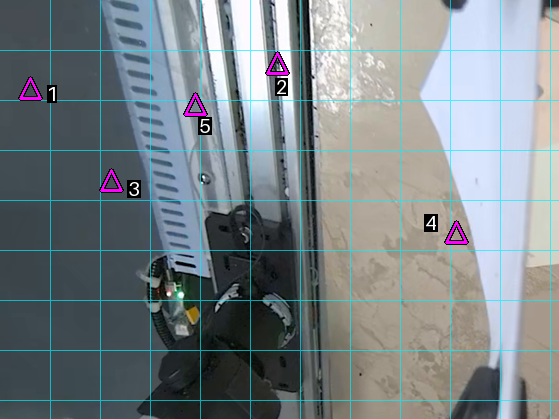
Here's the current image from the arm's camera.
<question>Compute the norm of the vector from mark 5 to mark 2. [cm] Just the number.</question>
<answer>7.4</answer>
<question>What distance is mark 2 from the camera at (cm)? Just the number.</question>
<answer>42.9</answer>
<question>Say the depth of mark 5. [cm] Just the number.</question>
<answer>46.9</answer>
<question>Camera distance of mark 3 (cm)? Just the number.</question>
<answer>54.2</answer>
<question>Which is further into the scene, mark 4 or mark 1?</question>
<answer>mark 1</answer>
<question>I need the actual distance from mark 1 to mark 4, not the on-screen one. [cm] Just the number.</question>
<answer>33.1</answer>
